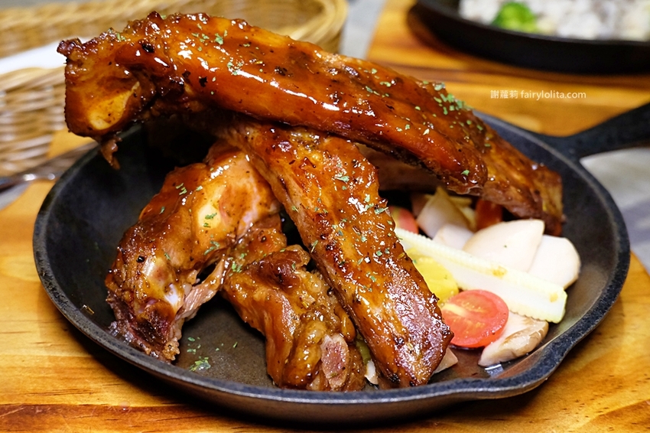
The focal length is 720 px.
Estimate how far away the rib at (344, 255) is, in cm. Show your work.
Opposite edges: (244, 118), (426, 383)
True size ≈ 13.1 cm
Apparent size = √((426 − 244)² + (383 − 118)²) = 321 px
Distance = focal length × true size ÷ apparent size = 720 × 13.1 ÷ 321 = 29.4 cm
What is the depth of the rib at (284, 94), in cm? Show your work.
Opposite edges: (64, 96), (560, 177)
True size ≈ 21.8 cm
Apparent size = √((560 − 64)² + (177 − 96)²) = 503 px
Distance = focal length × true size ÷ apparent size = 720 × 21.8 ÷ 503 = 31.2 cm
